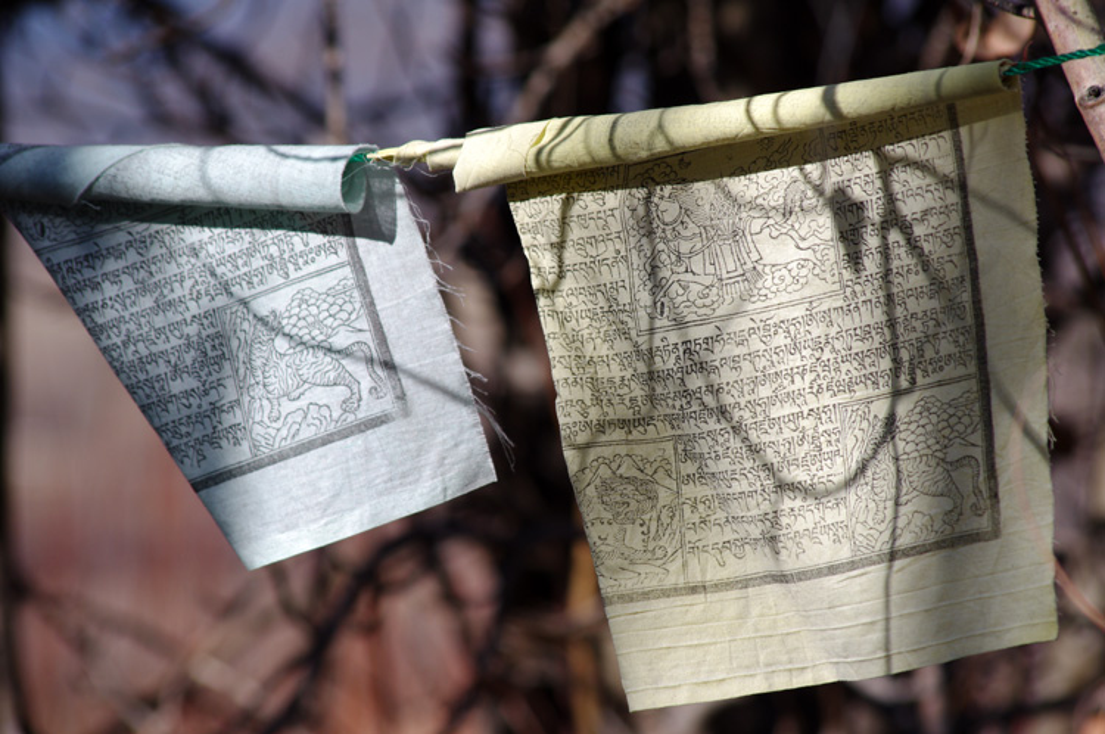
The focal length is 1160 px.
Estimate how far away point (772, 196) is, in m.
0.451
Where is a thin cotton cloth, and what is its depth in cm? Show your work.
Location: (800, 383)
Opposite edges: (752, 100), (849, 675)
Size in pixels = √((849 − 752)² + (675 − 100)²) = 583 px
Real size ≈ 23.0 cm
Depth = focal length × real size / size in pixels = 1160 × 23.0 / 583 = 45.8 cm
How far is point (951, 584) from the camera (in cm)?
45.6
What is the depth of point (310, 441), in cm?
48.0
